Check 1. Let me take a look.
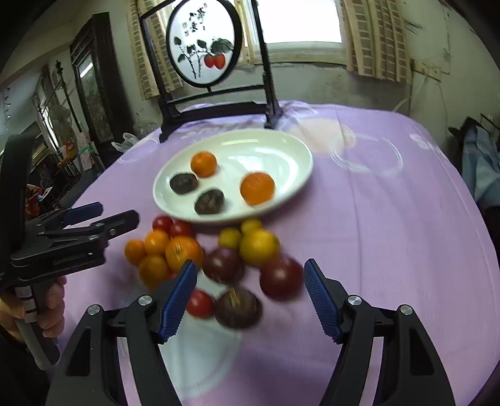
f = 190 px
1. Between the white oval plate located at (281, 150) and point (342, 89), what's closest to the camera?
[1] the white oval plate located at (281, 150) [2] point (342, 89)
1
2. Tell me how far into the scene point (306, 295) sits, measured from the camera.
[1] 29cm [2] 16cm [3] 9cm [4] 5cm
2
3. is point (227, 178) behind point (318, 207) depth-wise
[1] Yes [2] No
1
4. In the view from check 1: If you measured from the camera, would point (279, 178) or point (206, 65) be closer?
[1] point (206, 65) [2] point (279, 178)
2
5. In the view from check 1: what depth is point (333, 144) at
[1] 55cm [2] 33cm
2
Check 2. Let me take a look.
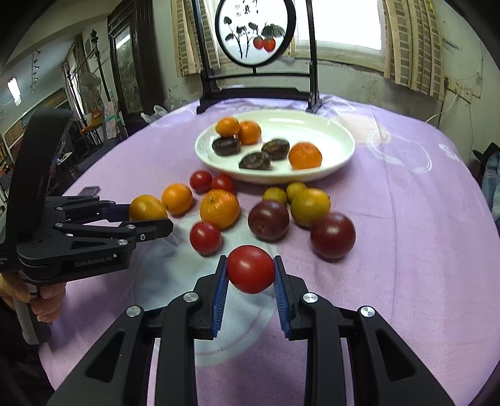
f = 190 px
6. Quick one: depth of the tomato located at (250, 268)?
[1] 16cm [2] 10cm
2
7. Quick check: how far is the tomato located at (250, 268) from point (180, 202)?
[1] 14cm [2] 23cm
1
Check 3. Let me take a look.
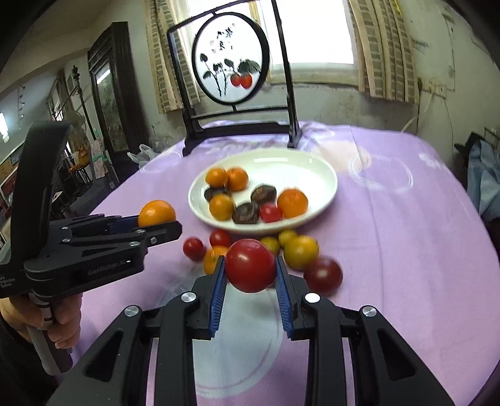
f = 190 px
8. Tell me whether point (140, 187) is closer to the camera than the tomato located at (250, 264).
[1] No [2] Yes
1
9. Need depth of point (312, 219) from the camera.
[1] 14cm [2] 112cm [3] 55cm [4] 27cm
4
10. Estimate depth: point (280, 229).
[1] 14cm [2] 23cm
2
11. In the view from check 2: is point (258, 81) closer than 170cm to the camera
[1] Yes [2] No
1
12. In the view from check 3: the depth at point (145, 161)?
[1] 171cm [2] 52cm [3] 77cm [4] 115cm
4
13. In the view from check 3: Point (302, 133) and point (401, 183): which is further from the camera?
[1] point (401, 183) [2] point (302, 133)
2
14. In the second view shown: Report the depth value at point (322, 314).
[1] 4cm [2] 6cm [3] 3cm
2
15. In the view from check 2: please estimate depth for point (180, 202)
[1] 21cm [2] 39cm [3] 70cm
1
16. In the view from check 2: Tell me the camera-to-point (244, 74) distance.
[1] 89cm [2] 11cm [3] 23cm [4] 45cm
4
